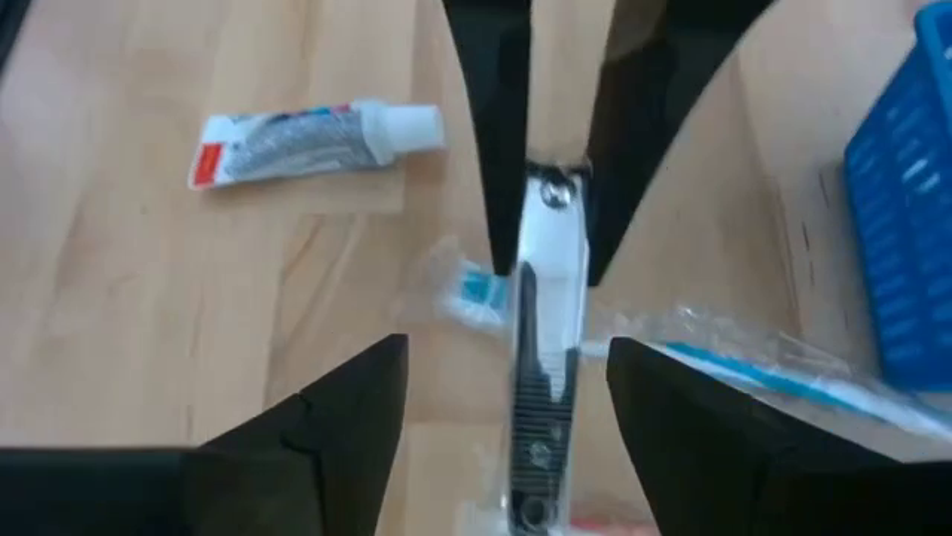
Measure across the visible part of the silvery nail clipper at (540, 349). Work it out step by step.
Physical size ≈ 1.3 cm
Edges: (515, 348), (579, 352)
Size in pixels = √((579 − 515)² + (352 − 348)²) = 64 px
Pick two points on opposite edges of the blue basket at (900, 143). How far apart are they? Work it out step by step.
Physical size ≈ 9.7 cm
Edges: (898, 69), (898, 386)
Size in pixels = 386 − 69 = 317 px
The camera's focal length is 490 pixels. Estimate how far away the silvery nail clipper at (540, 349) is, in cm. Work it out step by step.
Distance = focal length × physical size / size in pixels = 490 × 1.3 / 64 = 10.0 cm
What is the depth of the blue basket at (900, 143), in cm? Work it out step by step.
Distance = focal length × physical size / size in pixels = 490 × 9.7 / 317 = 15.0 cm
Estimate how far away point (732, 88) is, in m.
0.196
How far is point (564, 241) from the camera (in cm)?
10.2
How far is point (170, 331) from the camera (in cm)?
17.6
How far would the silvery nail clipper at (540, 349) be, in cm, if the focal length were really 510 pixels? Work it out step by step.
Distance = focal length × physical size / size in pixels = 510 × 1.3 / 64 = 10.4 cm
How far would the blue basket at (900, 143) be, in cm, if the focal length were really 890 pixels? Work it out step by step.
Distance = focal length × physical size / size in pixels = 890 × 9.7 / 317 = 27.2 cm
